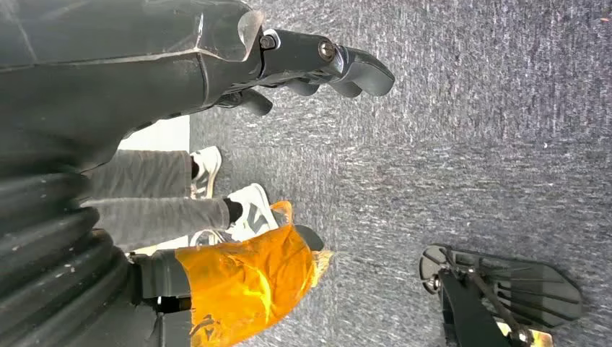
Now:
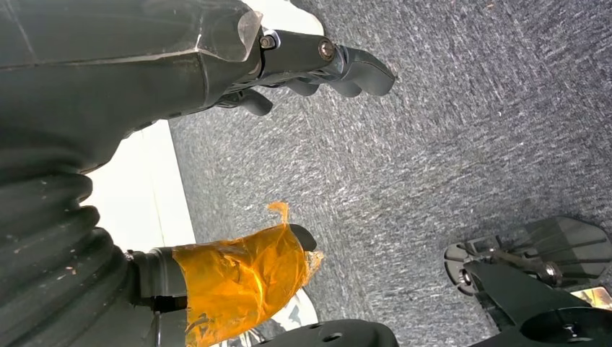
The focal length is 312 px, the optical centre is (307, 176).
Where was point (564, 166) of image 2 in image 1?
[579, 223]
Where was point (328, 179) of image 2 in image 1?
[341, 133]
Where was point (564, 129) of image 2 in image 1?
[601, 189]
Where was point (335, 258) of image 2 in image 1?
[320, 209]
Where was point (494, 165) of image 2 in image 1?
[512, 192]
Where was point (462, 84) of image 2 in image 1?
[523, 96]
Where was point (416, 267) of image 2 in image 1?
[392, 249]
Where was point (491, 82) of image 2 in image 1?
[555, 108]
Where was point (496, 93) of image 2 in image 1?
[554, 123]
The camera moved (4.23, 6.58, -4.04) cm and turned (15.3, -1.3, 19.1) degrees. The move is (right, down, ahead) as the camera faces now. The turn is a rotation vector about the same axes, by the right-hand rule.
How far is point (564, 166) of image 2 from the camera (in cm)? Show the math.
Match in image 1: (579, 223)
Lens distortion: small
With the camera's turn undone = (579, 223) rotated by (-15.3, 1.3, -19.1) degrees = (617, 212)
Parallax in x = 617 − 564 = 53 px
Pixels from centre = 617 − 307 = 310 px
Depth = (focal length × move right − pixels from centre × move ahead) ÷ parallax = (312 × 4.23 − 310 × (-4.04)) ÷ 53 = (1319.76 − (-1252.4)) ÷ 53 = 2572.16 ÷ 53 = 48.5 cm
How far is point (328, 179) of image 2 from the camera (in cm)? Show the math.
Match in image 1: (341, 133)
Lens distortion: small
With the camera's turn undone = (341, 133) rotated by (-15.3, 1.3, -19.1) degrees = (346, 205)
Parallax in y = 205 − 179 = 26 px
Pixels from centre = 205 − 176 = 29 px
Depth = (focal length × move down − pixels from centre × move ahead) ÷ parallax = (312 × 6.58 − 29 × (-4.04)) ÷ 26 = (2052.96 − (-117.16)) ÷ 26 = 2170.12 ÷ 26 = 83.5 cm
